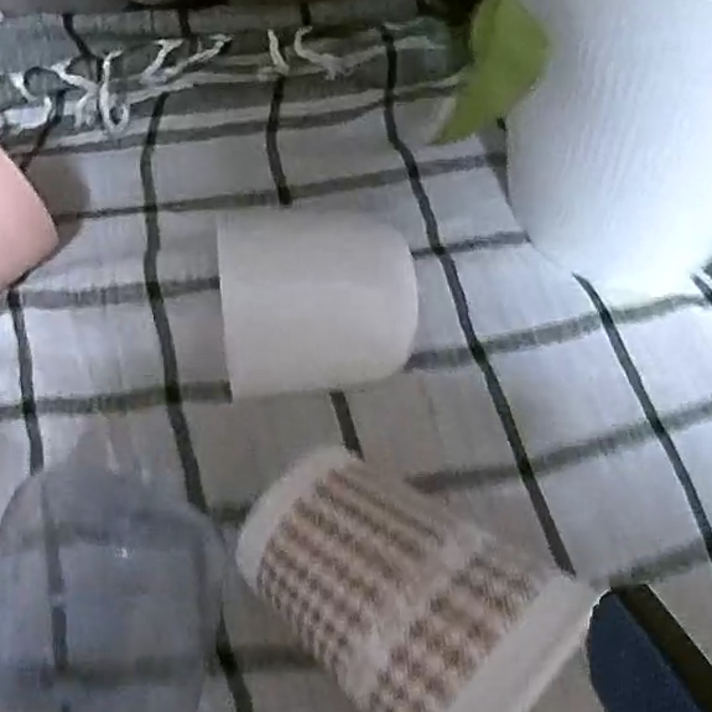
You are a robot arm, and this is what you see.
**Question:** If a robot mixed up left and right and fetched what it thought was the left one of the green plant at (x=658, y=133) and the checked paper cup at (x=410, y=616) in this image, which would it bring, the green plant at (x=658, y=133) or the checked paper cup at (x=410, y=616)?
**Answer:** the green plant

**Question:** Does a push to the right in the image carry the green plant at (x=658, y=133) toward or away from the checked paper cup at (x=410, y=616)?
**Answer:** away from

